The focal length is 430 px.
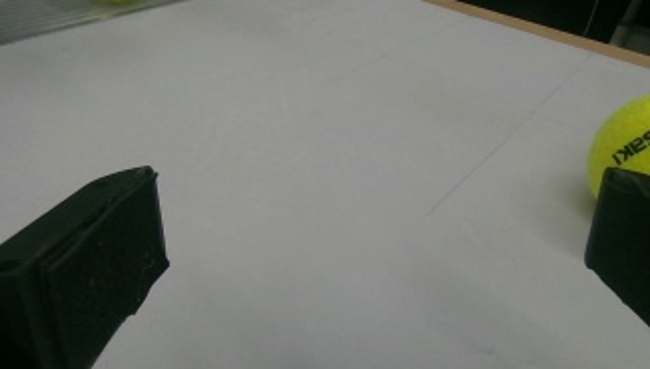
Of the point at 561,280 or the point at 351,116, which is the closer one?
the point at 561,280

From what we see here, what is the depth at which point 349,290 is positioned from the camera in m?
0.167

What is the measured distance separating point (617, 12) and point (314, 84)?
1.429m

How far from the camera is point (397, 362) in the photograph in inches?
5.75

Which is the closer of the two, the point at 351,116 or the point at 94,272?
the point at 94,272

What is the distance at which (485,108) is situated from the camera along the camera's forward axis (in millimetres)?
282

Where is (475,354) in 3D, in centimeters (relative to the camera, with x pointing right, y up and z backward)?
(5.2, -5.8, -14.9)

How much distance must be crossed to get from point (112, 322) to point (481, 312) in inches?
5.21

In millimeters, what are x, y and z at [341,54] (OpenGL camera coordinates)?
(13, 101, -334)

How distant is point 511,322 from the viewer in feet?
0.523

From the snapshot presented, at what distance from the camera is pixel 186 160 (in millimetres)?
223

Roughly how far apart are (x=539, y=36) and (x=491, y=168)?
23.2 cm

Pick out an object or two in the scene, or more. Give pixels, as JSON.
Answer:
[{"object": "clear plastic tray", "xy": [36, 14]}]

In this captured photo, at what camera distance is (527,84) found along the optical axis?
0.311m

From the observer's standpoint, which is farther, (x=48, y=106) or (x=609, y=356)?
(x=48, y=106)

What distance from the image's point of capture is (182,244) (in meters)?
0.181

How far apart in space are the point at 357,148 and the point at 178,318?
0.418 feet

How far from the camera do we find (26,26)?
0.323m
